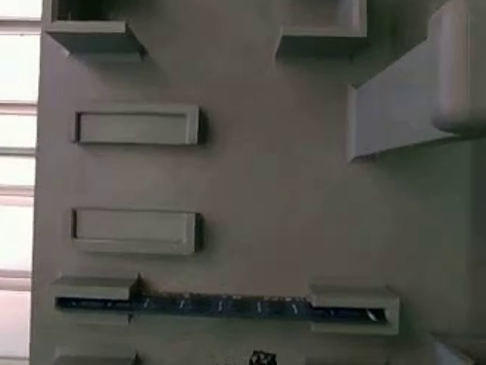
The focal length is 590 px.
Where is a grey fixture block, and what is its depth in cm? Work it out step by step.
Location: (103, 124)
Edge pixels: (72, 124), (199, 124)
Size in pixels = 199 − 72 = 127 px
Actual size ≈ 5.6 cm
Distance = focal length × actual size ÷ size in pixels = 590 × 5.6 ÷ 127 = 26.0 cm
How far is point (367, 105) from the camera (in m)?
0.234
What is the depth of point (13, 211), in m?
0.274
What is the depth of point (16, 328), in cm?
27.1
